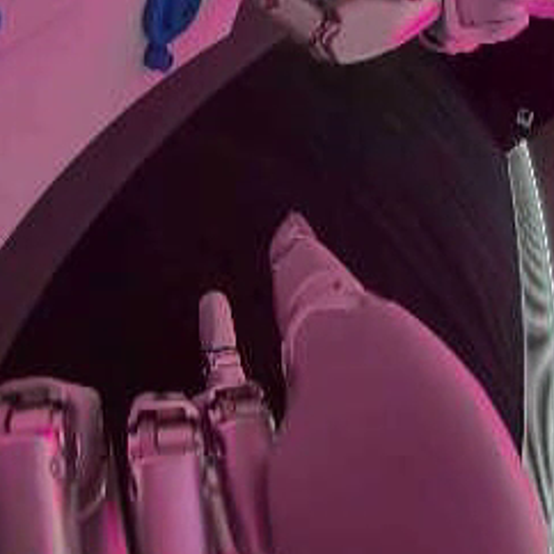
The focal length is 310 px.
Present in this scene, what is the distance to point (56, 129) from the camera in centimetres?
17.9

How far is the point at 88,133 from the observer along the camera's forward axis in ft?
0.72

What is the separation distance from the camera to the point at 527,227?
199.0cm

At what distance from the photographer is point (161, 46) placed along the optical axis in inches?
8.96

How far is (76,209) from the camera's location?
0.26 metres

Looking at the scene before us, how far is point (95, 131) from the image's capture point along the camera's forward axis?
0.747 feet

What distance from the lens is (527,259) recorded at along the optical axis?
6.175 feet

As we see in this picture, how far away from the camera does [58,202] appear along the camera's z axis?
8.92 inches
